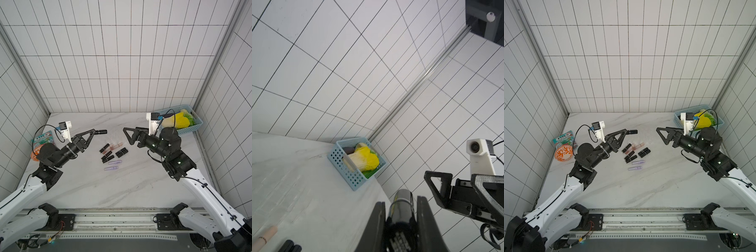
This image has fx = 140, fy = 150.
how much further is the spot at pixel x=304, y=173 than the spot at pixel x=273, y=215 from the cam -> The gap is 144 mm.
The spot at pixel x=285, y=204 closer than the spot at pixel x=458, y=192? -> no
900 mm — is the spot at pixel x=258, y=198 closer than that to the camera? -> yes
